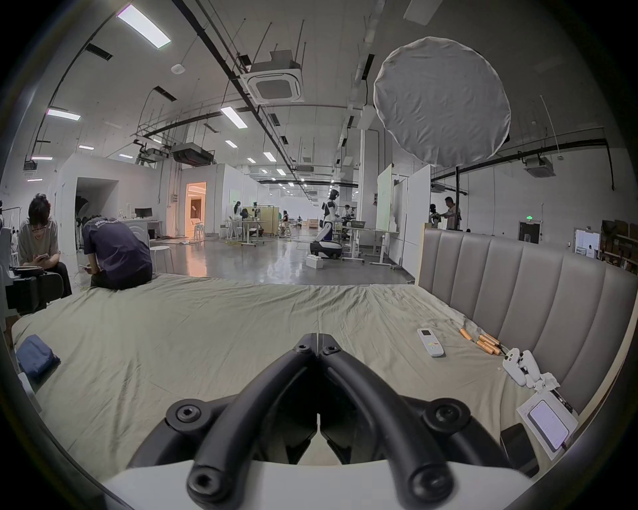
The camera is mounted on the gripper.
The spot at pixel (x=480, y=225) and the spot at pixel (x=217, y=268): which one is nearer to the camera? Answer in a sentence.

Comparing how far the spot at pixel (x=480, y=225) and the spot at pixel (x=217, y=268) are from the camera, the nearer is the spot at pixel (x=217, y=268).

Now find how far the spot at pixel (x=217, y=268) is from the spot at pixel (x=253, y=173). Answer in a sentence.

From the spot at pixel (x=253, y=173) to the spot at pixel (x=217, y=268) it is 6.17 metres.

For this photo, is the spot at pixel (x=269, y=287) or the spot at pixel (x=170, y=327) closer to the camera? Answer in a sentence.

Comparing the spot at pixel (x=269, y=287) with the spot at pixel (x=170, y=327), the nearer to the camera is the spot at pixel (x=170, y=327).

Who's closer to the camera, the spot at pixel (x=212, y=156) or the spot at pixel (x=251, y=355)? Answer in a sentence.

Between the spot at pixel (x=212, y=156) and the spot at pixel (x=251, y=355), the one that comes first in depth is the spot at pixel (x=251, y=355).

Estimate the distance that separates the spot at pixel (x=480, y=225) and the spot at pixel (x=251, y=355). Answer in a sentence.

Measured point to point, the spot at pixel (x=480, y=225) and the spot at pixel (x=251, y=355) are 9.77 metres apart.

